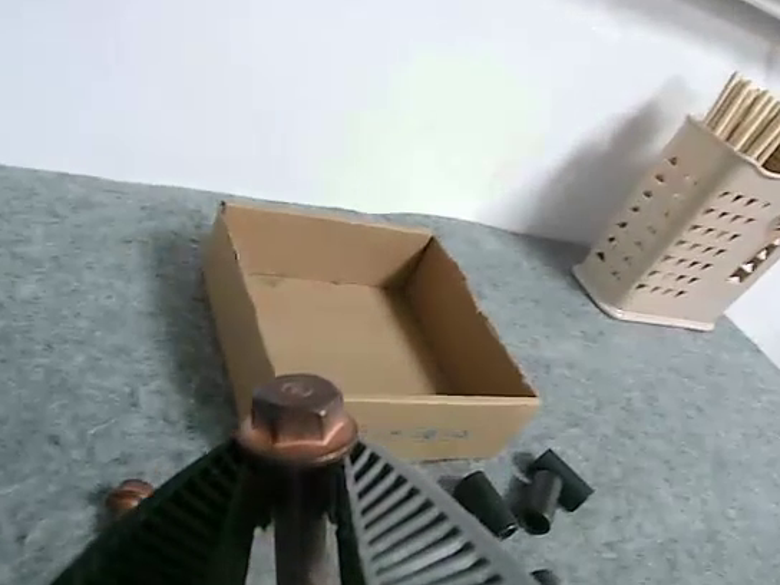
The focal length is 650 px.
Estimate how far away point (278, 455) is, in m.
0.11
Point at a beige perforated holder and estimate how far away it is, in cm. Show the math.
Location: (709, 210)
Edges: (633, 320), (752, 162)
Size in the image = √((752 − 633)² + (320 − 162)²) = 198 px
Actual size ≈ 15.4 cm
Depth = focal length × actual size ÷ size in the image = 650 × 15.4 ÷ 198 = 50.6 cm
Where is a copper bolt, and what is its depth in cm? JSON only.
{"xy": [297, 412], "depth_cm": 11.3}
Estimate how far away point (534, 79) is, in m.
0.49
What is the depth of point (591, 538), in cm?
36.2
